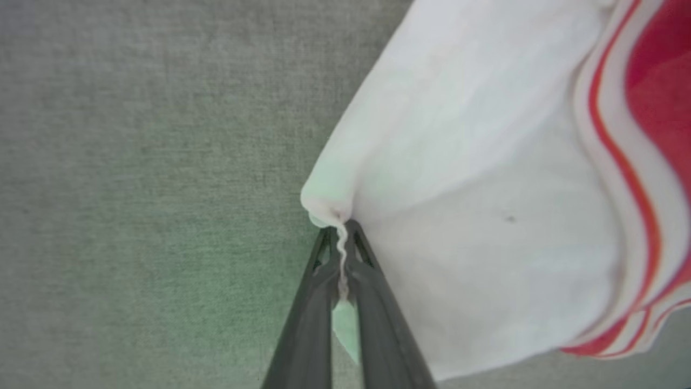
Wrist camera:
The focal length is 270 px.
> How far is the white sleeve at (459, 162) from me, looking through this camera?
9.8cm.
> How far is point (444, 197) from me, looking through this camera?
10.3cm.
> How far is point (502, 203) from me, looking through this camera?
10.8cm.
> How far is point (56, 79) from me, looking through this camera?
7.7cm.
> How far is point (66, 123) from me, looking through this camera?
8.1cm.
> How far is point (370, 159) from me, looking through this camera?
9.2cm.
